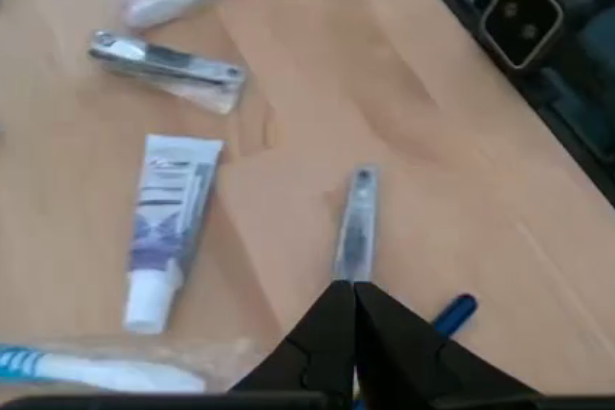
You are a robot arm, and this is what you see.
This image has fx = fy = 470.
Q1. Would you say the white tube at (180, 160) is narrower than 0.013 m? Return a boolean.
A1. false

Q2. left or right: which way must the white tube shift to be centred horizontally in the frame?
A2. right

